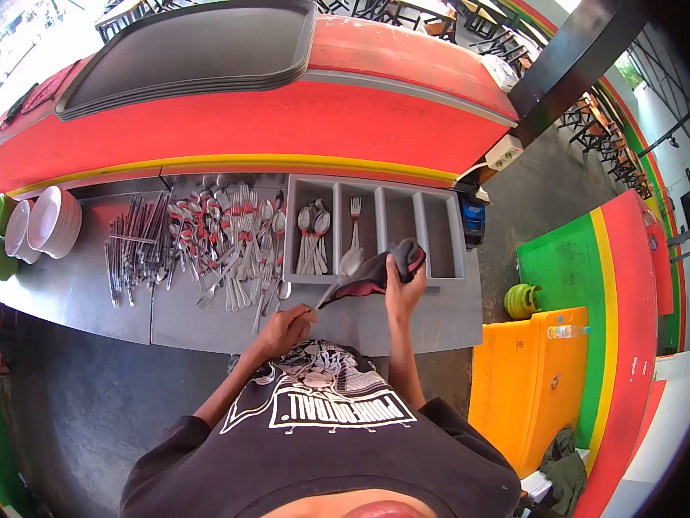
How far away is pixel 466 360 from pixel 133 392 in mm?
2230

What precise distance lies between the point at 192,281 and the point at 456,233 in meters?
0.75

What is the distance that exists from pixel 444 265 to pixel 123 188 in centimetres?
106.9

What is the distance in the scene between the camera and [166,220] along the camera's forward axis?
0.62 m

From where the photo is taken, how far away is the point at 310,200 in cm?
71.0

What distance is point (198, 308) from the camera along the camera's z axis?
1.989 feet

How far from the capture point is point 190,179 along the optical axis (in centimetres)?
70.5

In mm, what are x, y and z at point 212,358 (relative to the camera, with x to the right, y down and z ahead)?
(-745, 571, 1294)

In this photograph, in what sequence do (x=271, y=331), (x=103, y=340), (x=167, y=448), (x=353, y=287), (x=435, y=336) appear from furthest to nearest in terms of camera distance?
(x=103, y=340) > (x=435, y=336) > (x=353, y=287) > (x=271, y=331) > (x=167, y=448)

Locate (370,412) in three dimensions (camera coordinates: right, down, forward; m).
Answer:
(0.035, 0.182, 0.276)

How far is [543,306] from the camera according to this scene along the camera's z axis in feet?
5.00

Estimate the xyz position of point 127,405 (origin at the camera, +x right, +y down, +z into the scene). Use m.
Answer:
(-1.344, 0.947, 1.043)

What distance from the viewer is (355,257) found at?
49.1 centimetres

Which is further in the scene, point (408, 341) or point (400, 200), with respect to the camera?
point (400, 200)

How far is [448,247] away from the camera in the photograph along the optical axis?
75.2 centimetres

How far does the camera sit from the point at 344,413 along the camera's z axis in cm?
27.0

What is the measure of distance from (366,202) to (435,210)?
0.22 meters

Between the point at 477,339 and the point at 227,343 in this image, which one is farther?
the point at 477,339

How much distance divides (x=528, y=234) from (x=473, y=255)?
69.03 inches

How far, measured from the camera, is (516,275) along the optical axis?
6.100ft

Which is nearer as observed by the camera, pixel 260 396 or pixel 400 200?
pixel 260 396

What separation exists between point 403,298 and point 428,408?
0.21 meters

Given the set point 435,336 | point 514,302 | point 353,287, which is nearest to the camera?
point 353,287
